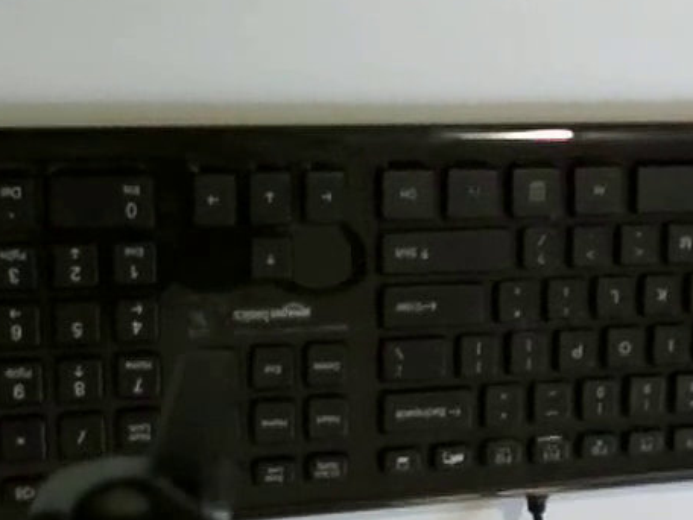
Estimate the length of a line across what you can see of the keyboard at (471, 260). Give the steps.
True span ~ 13.3 cm
Opposite edges: (470, 127), (474, 494)
Span in the image = sqrt((474 - 470)**2 + (494 - 127)**2) = 367 px
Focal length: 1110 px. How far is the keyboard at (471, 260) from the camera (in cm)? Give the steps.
Distance from the camera = focal length * true span / span in the image = 1110 * 13.3 / 367 = 40.2 cm
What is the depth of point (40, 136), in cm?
35.7
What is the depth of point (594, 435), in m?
0.412
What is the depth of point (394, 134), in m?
0.385
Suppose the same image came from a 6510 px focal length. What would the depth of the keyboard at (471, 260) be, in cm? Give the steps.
Distance from the camera = focal length * true span / span in the image = 6510 * 13.3 / 367 = 235.9 cm
